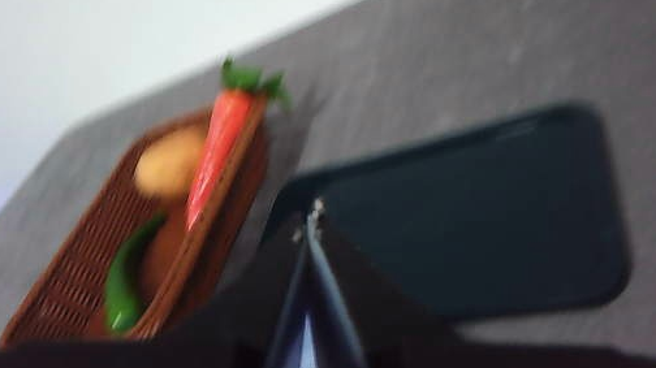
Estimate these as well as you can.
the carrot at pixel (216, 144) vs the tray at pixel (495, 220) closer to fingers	the tray
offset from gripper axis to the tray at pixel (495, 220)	11.9 cm right / 12.5 cm down
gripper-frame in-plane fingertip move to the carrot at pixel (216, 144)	8.2 cm left / 14.5 cm down
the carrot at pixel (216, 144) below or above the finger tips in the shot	above
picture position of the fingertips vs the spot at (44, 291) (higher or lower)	higher
